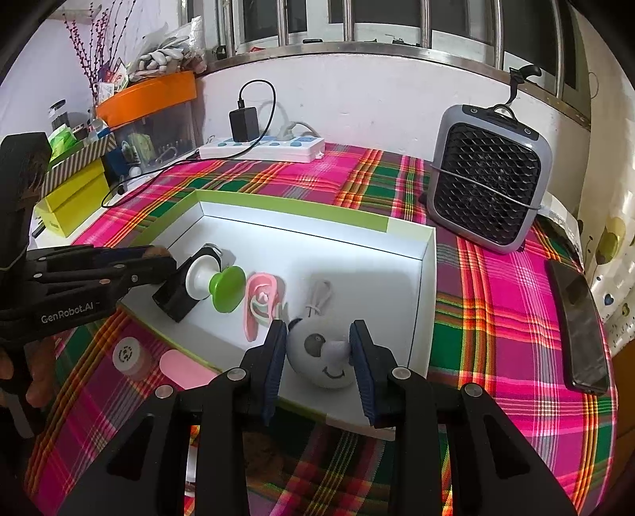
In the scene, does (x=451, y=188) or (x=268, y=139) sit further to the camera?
(x=268, y=139)

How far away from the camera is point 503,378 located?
115mm

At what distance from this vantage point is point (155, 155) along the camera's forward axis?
429mm

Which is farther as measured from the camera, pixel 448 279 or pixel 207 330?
pixel 448 279

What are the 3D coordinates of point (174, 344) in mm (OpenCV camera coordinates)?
(-75, 42, 109)

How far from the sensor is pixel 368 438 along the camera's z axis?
0.336 feet

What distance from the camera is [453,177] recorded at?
0.630 feet

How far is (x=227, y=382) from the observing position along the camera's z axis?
0.070 m

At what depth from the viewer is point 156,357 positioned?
13.6 cm

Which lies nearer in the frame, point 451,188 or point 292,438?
point 292,438

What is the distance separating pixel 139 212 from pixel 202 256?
238 mm

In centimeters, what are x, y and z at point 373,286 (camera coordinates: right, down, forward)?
(4.3, 1.5, 17.8)

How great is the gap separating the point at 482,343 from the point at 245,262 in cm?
19.7

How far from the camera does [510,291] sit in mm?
167

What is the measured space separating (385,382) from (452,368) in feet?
0.284

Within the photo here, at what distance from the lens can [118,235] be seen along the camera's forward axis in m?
0.253

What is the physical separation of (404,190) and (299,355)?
0.881 ft

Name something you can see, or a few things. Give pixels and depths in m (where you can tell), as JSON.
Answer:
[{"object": "white-and-green spool", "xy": [216, 288], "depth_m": 0.145}, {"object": "grey fan heater", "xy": [488, 179], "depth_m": 0.168}, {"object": "dark phone", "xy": [580, 326]}, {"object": "small round jar", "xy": [127, 355], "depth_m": 0.117}]
